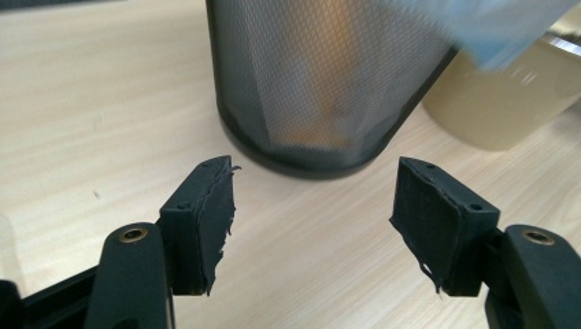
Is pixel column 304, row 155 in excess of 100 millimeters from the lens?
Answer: Yes
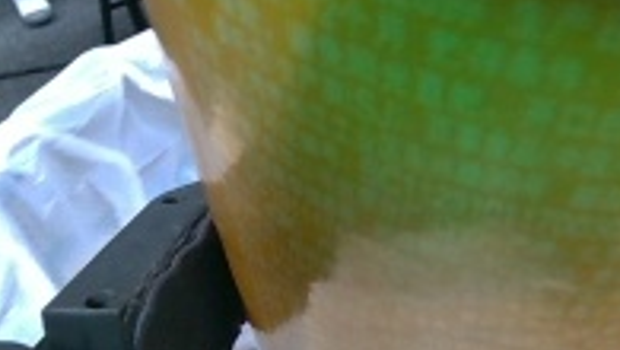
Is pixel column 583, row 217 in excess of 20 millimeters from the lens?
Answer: Yes
